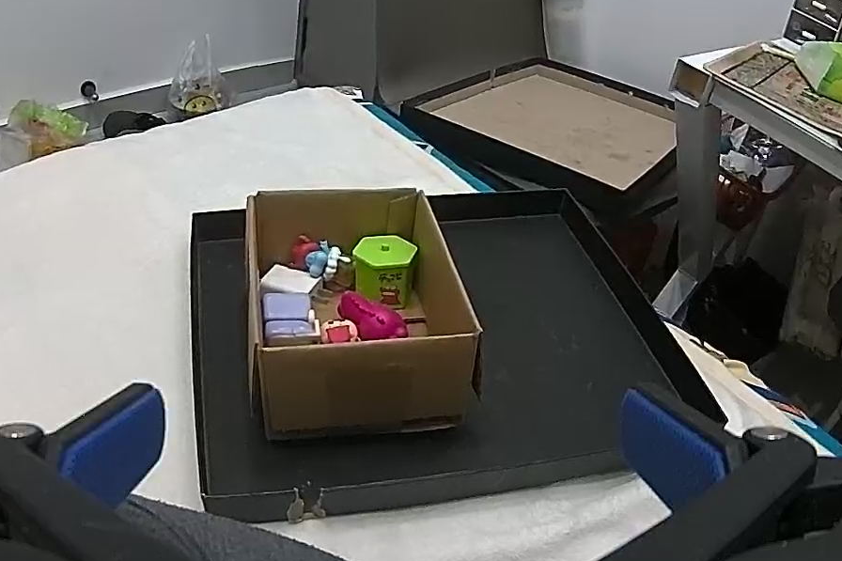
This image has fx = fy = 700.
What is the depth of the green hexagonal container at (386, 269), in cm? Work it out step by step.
True size ≈ 5.3 cm
Edge pixels: (353, 267), (414, 274)
Size in pixels = √((414 − 353)² + (274 − 267)²) = 61 px
Depth = focal length × true size ÷ size in pixels = 700 × 5.3 ÷ 61 = 60.8 cm
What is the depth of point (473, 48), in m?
1.184
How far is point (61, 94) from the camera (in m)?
1.647
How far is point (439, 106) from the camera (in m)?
1.047
